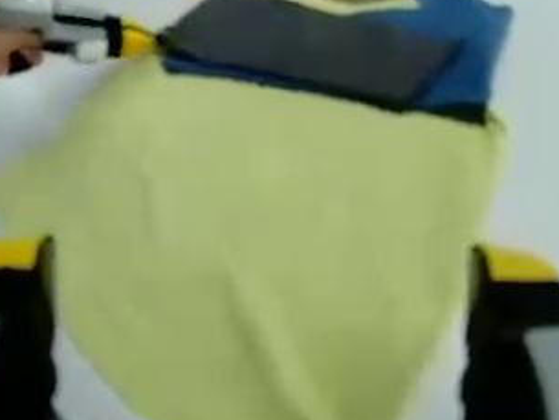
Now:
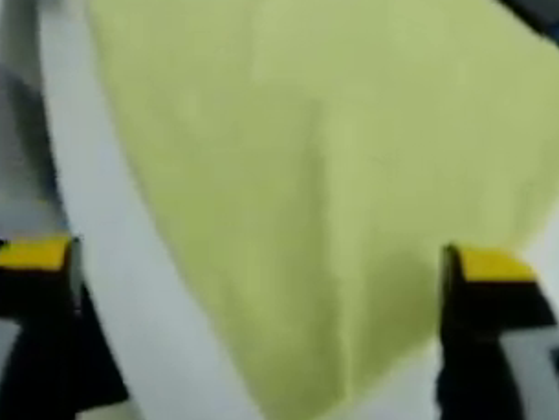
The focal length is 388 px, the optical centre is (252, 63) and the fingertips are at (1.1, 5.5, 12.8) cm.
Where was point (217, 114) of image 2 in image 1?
[150, 310]
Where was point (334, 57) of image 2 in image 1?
[225, 228]
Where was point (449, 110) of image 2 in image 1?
[338, 229]
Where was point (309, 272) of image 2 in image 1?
[270, 403]
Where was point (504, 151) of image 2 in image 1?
[399, 238]
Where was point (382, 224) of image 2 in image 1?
[313, 345]
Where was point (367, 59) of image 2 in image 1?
[253, 218]
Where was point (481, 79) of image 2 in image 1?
[357, 187]
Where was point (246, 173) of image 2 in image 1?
[190, 348]
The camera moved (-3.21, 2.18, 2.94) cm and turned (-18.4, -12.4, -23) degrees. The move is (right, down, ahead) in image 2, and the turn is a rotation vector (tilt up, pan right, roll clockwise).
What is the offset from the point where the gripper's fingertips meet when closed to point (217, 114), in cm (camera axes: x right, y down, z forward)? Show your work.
Match in image 1: (150, 310)
Lens distortion: too large to triangulate
Depth ~ 18.3 cm
Right of the camera = (x - centre x) * depth / focal length = (217 - 252) * 18.3 / 388 = -1.7 cm
Down from the camera = (y - centre y) * depth / focal length = (114 - 63) * 18.3 / 388 = 2.4 cm
From the fingertips = (right, down, depth) - fingertips = (-1.7, 2.4, 18.3) - (1.1, 5.5, 12.8) = (-2.8, -3.1, 5.5) cm
Between the fingers? no
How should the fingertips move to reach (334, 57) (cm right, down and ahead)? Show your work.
Match in image 1: (225, 228)
Lens distortion: too large to triangulate
Depth ~ 19.3 cm
Right of the camera = (x - centre x) * depth / focal length = (334 - 252) * 19.3 / 388 = 4.1 cm
Down from the camera = (y - centre y) * depth / focal length = (57 - 63) * 19.3 / 388 = -0.3 cm
From the fingertips = (right, down, depth) - fingertips = (4.1, -0.3, 19.3) - (1.1, 5.5, 12.8) = (3.0, -5.8, 6.5) cm
Between the fingers? no
